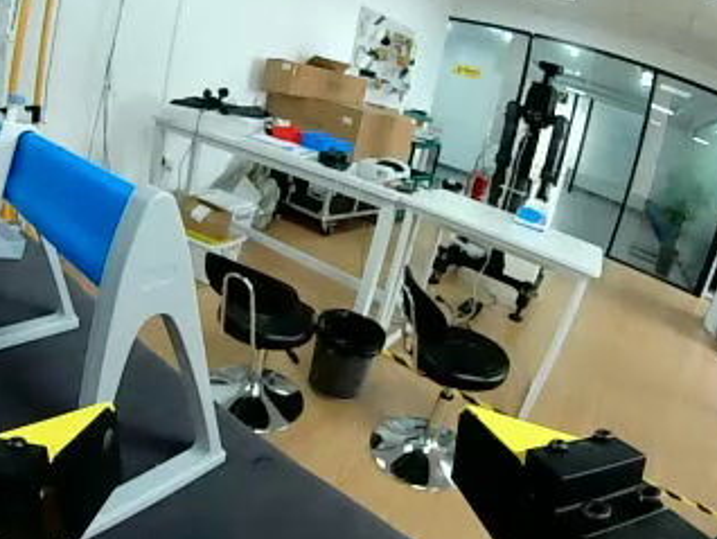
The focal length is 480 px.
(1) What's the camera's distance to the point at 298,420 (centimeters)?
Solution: 162.8 centimeters
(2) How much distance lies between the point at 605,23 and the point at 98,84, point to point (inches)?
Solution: 198.4 inches
